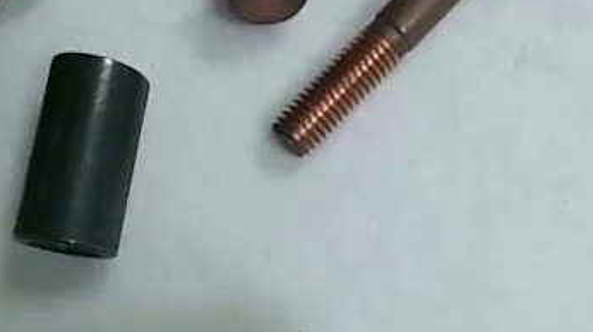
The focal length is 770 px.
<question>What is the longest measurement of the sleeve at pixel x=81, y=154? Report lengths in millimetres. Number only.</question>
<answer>34</answer>
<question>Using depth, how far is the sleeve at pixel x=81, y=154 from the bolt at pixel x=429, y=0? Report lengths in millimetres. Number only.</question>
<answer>68</answer>
